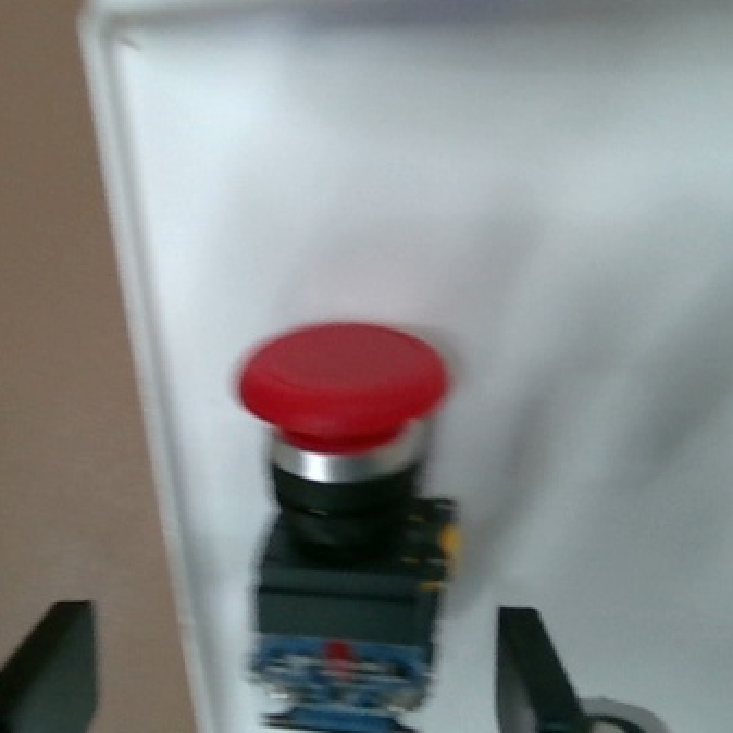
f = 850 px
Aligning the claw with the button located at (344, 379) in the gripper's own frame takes 0.01 m to the right and 0.05 m up.
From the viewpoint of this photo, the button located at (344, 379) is 0.16 m away.
